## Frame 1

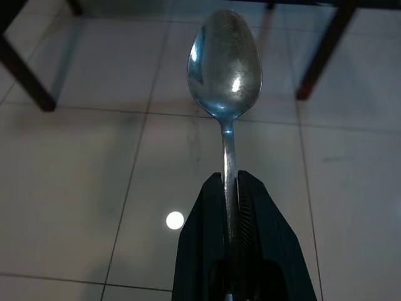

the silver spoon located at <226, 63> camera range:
127 millimetres
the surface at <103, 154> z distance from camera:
828 millimetres
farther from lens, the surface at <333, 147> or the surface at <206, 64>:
The surface at <333, 147>
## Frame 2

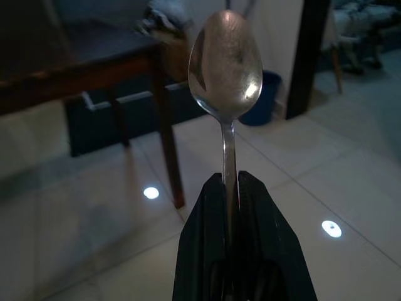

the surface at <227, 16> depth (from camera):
128 millimetres
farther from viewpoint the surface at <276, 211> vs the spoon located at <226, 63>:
The spoon located at <226, 63>
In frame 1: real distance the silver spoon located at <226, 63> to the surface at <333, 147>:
840 millimetres
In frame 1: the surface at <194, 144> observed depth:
847 millimetres
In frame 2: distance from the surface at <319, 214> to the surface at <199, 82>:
1023 millimetres
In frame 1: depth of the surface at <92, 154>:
828 millimetres
